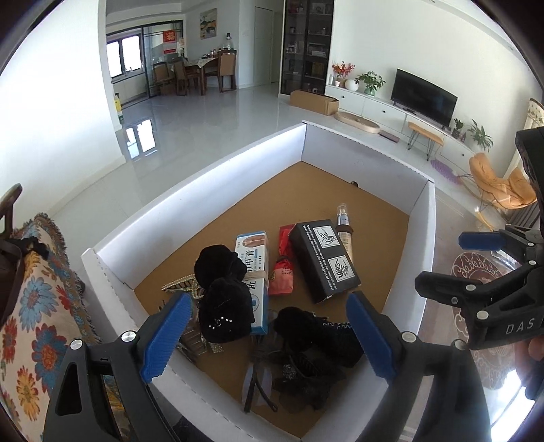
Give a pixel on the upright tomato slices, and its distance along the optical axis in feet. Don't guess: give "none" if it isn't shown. none
Tell me the distance from the viewpoint to the pale tiled floor located at <204, 115>. Answer in feet. Don't guess: give "none" if it isn't shown. Around 7.6 feet.
Could you estimate how far point <398, 90> is from the camera (feet)? I'd estimate 6.0 feet.
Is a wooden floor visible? No.
